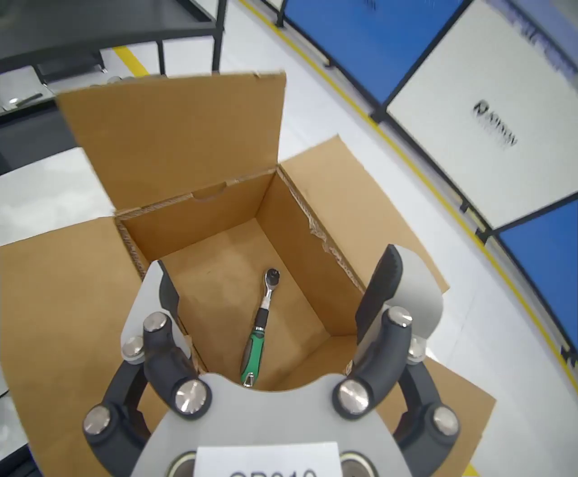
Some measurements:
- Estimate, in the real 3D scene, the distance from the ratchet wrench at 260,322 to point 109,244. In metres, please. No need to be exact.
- 0.25 m.
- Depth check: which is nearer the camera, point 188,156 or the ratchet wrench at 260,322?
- Point 188,156.
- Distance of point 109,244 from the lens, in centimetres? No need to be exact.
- 22 cm.
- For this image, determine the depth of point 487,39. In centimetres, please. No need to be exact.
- 129 cm.
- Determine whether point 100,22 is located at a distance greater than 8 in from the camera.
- Yes.
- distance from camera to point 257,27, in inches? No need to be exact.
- 82 in.
